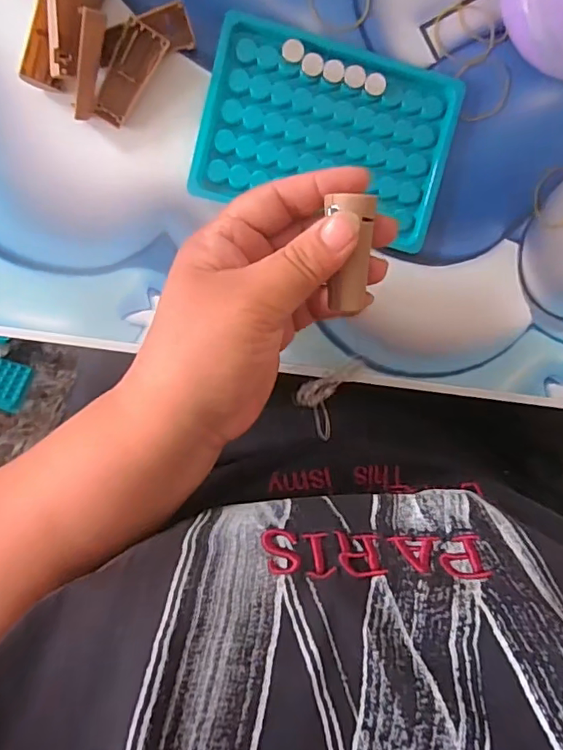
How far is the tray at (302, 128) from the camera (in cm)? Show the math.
Endpoints: (205, 98), (445, 164)
Real span ≈ 13.3 cm
Span in the image = √((445 − 205)² + (164 − 98)²) = 249 px
Focal length ≈ 520 px
Depth = focal length × real span / span in the image = 520 × 13.3 / 249 = 27.8 cm
